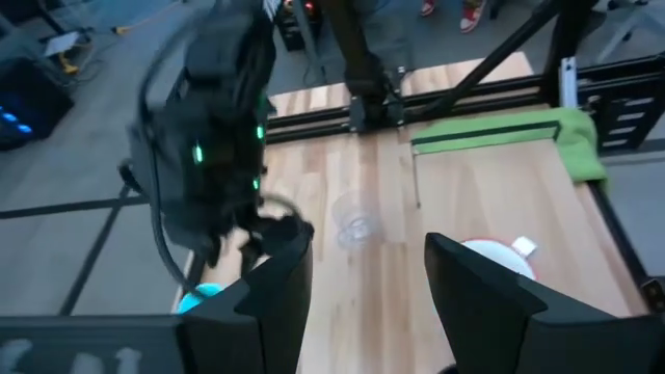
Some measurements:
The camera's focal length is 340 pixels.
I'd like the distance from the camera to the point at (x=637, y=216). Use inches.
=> approx. 52.0 in
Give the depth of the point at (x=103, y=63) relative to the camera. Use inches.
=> approx. 128.2 in
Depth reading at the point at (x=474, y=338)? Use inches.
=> approx. 3.0 in
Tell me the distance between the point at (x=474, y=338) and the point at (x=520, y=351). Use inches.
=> approx. 0.6 in
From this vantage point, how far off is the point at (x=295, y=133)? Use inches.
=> approx. 32.5 in
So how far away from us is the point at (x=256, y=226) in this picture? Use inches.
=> approx. 14.6 in
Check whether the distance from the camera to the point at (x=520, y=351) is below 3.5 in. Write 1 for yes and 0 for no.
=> 1
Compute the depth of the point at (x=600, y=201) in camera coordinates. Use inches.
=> approx. 22.0 in
